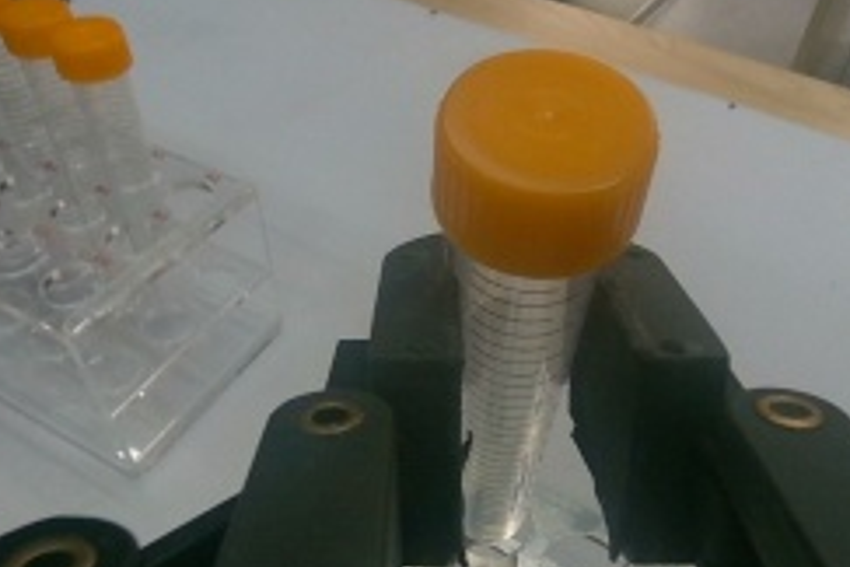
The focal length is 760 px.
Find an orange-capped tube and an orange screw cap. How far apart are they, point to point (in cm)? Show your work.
Orange-capped tube: at (547, 124), depth ≈ 7.0 cm
Orange screw cap: at (89, 40), depth ≈ 21.4 cm
Offset across the image ≈ 12.7 cm
Depth offset = 21.4 − 7.0 = 14.4 cm
Straight-line distance = √(offset across the image² + depth offset²) = √(12.7² + 14.4²) = 19.2 cm
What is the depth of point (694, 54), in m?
0.51
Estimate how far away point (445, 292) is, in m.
0.09
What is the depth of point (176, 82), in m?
0.42
